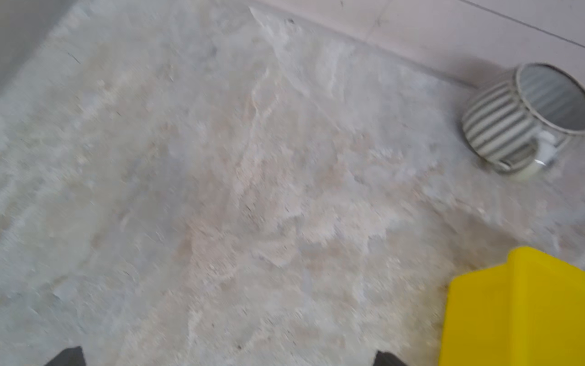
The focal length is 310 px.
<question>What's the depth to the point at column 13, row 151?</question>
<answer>22.9 centimeters from the camera.</answer>
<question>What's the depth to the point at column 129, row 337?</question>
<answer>21.0 centimeters from the camera.</answer>
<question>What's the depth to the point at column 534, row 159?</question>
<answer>32.2 centimeters from the camera.</answer>
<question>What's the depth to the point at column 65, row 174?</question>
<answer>23.6 centimeters from the camera.</answer>
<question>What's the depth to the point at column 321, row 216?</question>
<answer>29.7 centimeters from the camera.</answer>
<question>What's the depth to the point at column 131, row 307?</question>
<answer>21.7 centimeters from the camera.</answer>
